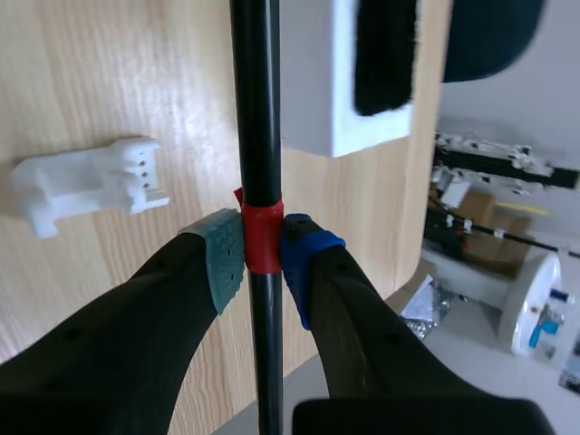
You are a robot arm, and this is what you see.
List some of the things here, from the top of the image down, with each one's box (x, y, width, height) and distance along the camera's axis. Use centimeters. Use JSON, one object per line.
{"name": "black brush", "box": [354, 0, 63, 116], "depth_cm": 27.1}
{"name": "black chair", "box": [444, 0, 102, 82], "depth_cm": 51.2}
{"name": "white box", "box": [280, 0, 132, 157], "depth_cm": 27.2}
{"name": "white plastic bracket", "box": [12, 137, 157, 101], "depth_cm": 20.3}
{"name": "cardboard box", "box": [454, 190, 41, 37], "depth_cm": 208.4}
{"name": "cardboard box", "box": [464, 208, 67, 70], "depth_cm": 217.1}
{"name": "cardboard box", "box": [385, 258, 51, 56], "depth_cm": 187.4}

